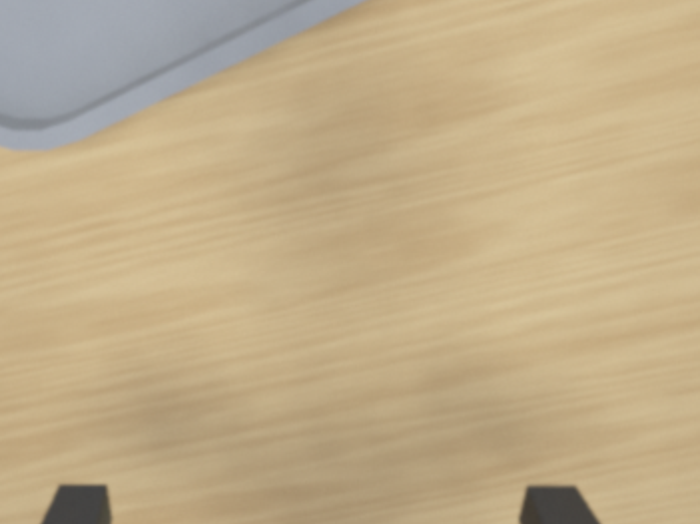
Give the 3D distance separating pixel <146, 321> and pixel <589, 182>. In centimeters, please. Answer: 15.8 cm
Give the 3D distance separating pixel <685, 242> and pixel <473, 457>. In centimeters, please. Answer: 11.8 cm
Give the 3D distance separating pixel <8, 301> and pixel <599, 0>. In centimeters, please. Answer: 21.4 cm
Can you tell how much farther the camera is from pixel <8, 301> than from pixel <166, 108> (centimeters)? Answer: 3.2 cm
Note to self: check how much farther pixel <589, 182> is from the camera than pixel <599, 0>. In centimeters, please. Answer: 3.3 cm
